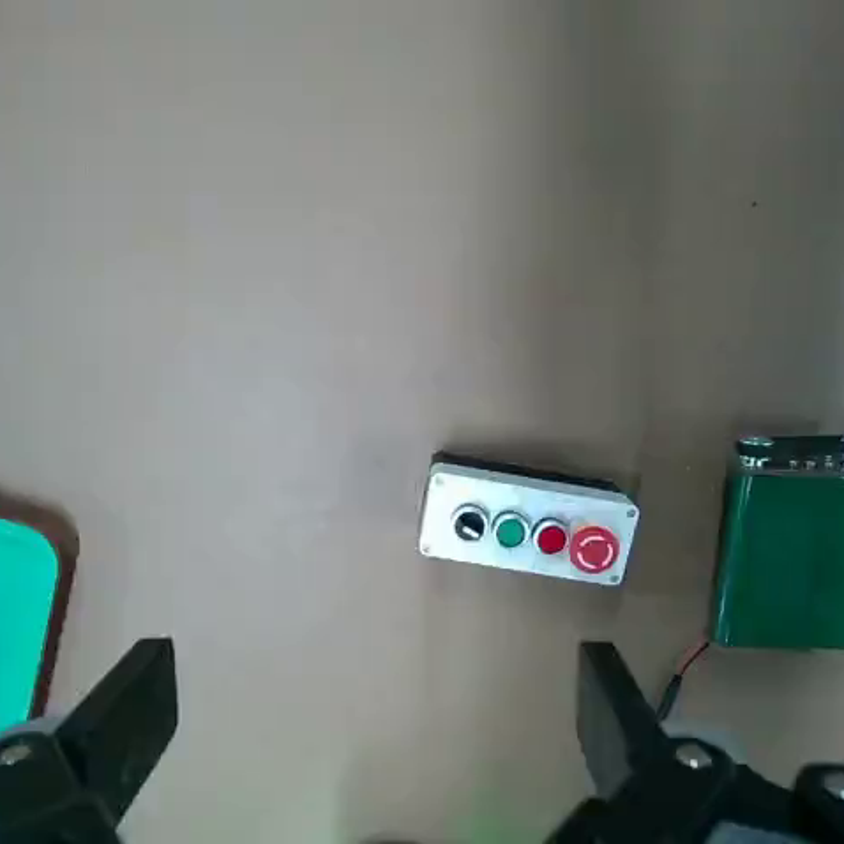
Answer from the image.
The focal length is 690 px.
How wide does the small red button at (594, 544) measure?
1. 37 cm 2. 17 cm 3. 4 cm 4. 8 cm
3
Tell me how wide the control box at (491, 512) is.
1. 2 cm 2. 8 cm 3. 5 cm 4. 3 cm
2
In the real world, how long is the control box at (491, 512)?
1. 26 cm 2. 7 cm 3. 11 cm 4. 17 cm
4
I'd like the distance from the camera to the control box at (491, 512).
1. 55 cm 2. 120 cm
1
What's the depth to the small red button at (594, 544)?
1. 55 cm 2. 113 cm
1
